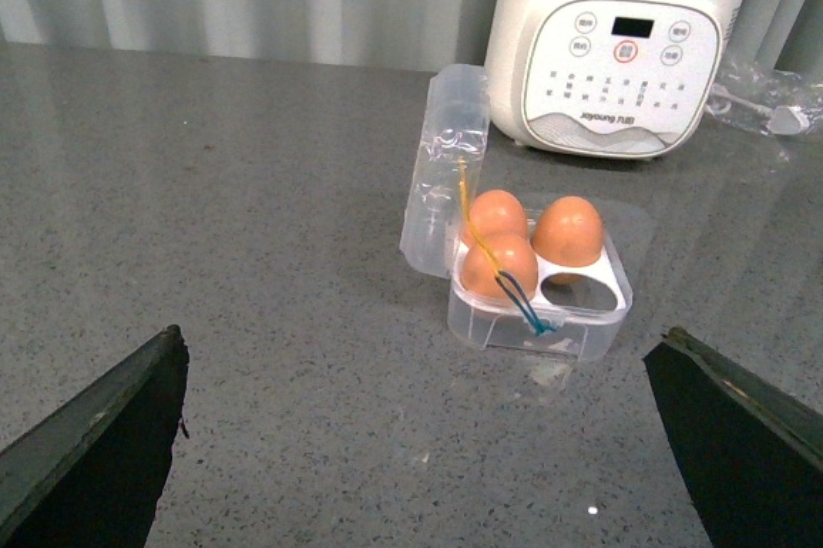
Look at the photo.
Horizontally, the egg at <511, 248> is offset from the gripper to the right.
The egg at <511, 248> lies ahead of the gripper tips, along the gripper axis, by 186 millimeters.
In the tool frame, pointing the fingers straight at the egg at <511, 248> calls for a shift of 71 millimeters right and 94 millimeters down.
